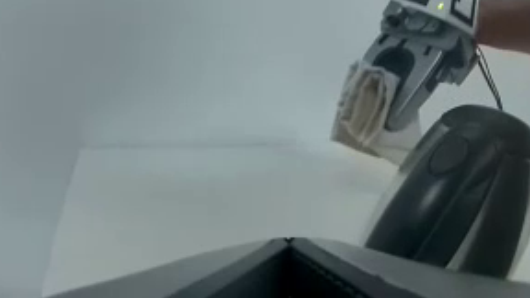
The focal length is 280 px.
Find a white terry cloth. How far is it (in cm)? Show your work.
Pixel: (367, 94)
Edges: (366, 153), (394, 75)
Size in the image = sqrt((394 - 366)^2 + (153 - 75)^2) = 83 px
Physical size: about 8.5 cm
Distance from the camera = focal length * physical size / size in the image = 280 * 8.5 / 83 = 28.7 cm
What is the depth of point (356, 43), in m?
0.597
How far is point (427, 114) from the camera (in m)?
0.833
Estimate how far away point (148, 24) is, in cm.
40.1
